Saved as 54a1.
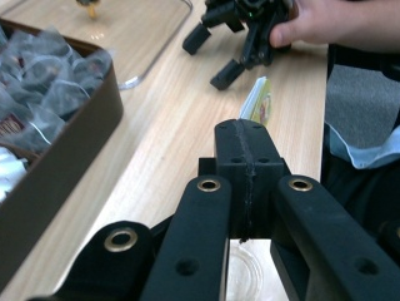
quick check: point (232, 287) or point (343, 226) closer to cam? point (343, 226)
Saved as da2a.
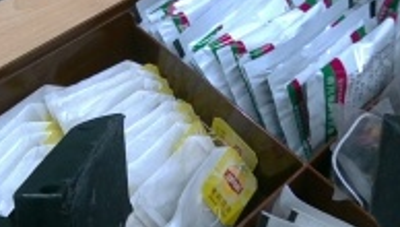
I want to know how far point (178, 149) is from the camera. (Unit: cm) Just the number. 21.9
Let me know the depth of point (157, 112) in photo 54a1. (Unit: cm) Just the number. 31.6
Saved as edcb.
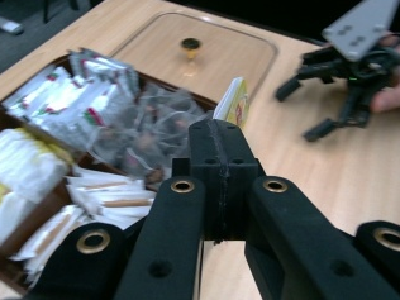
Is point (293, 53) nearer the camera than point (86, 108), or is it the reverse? point (86, 108)
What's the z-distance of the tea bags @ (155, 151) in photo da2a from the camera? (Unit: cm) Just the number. 21.5
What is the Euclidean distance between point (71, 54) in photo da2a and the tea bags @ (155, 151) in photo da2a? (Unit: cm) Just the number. 6.9
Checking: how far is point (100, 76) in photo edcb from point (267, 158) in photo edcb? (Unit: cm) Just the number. 23.6
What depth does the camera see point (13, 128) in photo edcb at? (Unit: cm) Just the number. 32.8
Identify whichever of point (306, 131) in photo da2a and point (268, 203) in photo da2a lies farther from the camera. point (306, 131) in photo da2a
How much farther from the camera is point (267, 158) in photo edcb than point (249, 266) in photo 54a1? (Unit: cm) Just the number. 13.7
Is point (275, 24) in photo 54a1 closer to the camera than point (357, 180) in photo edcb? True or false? True
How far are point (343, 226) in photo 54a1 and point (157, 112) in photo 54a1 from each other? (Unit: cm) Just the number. 27.7
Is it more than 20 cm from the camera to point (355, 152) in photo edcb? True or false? True
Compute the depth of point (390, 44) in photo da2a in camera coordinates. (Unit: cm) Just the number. 22.9
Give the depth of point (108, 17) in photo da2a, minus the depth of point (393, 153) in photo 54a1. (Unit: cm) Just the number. -3.7
